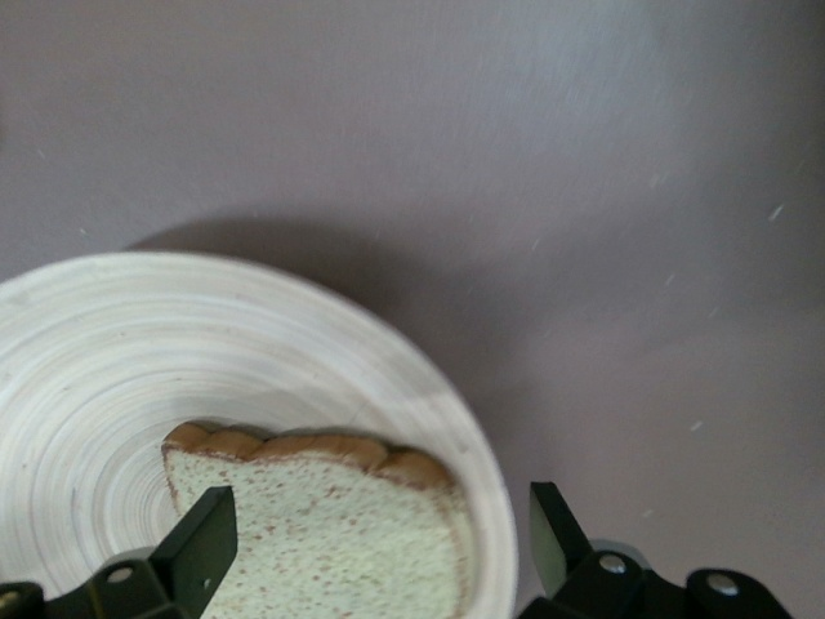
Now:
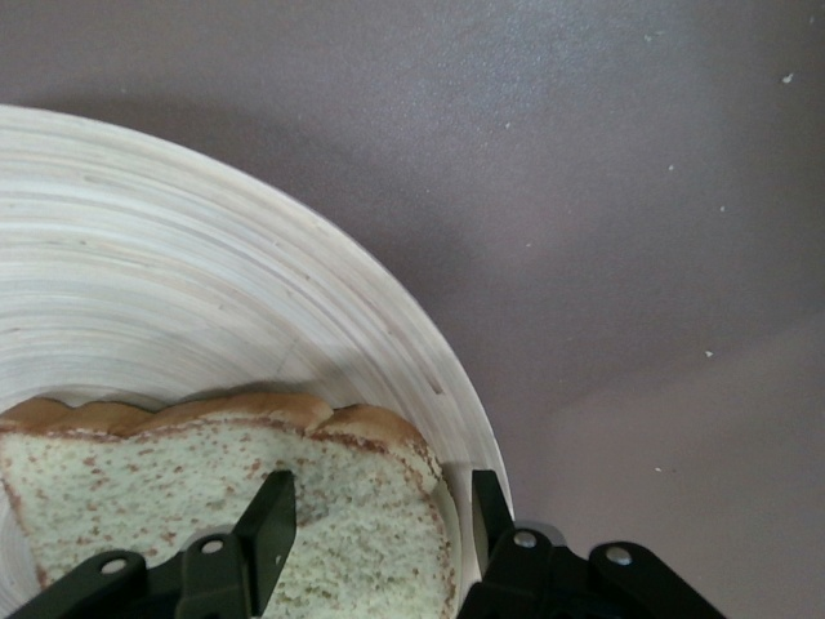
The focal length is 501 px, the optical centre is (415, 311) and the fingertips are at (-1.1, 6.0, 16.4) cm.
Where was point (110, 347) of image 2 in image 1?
[238, 395]
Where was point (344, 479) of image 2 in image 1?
[393, 505]
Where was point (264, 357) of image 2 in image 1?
[342, 411]
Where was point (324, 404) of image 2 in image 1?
[382, 448]
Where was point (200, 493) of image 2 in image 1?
[293, 503]
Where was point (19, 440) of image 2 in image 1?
[180, 455]
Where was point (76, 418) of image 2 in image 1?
[215, 442]
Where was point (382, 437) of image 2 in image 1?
[421, 480]
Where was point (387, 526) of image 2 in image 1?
[421, 540]
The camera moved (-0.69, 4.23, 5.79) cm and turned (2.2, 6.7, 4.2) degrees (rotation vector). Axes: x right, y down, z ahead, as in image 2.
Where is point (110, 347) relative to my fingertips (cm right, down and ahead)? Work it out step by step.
Same point in image 1: (238, 395)
Lens distortion: small
Corrected for the turn = (238, 395) rotated by (-2.2, -6.7, -4.2) degrees = (175, 435)
Disparity in y = 435 − 347 = 88 px
Pixels from centre = 435 − 311 = 124 px
Depth = (focal length × move down − pixels from centre × move ahead) / disparity = (501 × 4.23 − 124 × 5.79) / 88 = (2119.23 − 717.96) / 88 = 1401.27 / 88 = 15.9 cm
Right of the camera = (x − centre x) × depth / focal length = (110 − 415) × 15.9 / 501 = -9.7 cm
Down from the camera = (y − centre y) × depth / focal length = (347 − 311) × 15.9 / 501 = 1.1 cm
Offset = (right, down, depth) − fingertips = (-9.7, 1.1, 15.9) − (-1.1, 6.0, 16.4) = (-8.6, -4.9, -0.5) cm
Between the fingers? no
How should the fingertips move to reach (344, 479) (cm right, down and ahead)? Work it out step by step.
Same point in image 1: (393, 505)
Lens distortion: small
Corrected for the turn = (393, 505) rotated by (-2.2, -6.7, -4.2) degrees = (348, 533)
Disparity in y = 533 − 479 = 54 px
Pixels from centre = 533 − 311 = 222 px
Depth = (focal length × move down − pixels from centre × move ahead) / disparity = (501 × 4.23 − 222 × 5.79) / 54 = (2119.23 − 1285.38) / 54 = 833.85 / 54 = 15.4 cm
Right of the camera = (x − centre x) × depth / focal length = (344 − 415) × 15.4 / 501 = -2.2 cm
Down from the camera = (y − centre y) × depth / focal length = (479 − 311) × 15.4 / 501 = 5.2 cm
Offset = (right, down, depth) − fingertips = (-2.2, 5.2, 15.4) − (-1.1, 6.0, 16.4) = (-1.1, -0.8, -1.0) cm
Between the fingers? yes
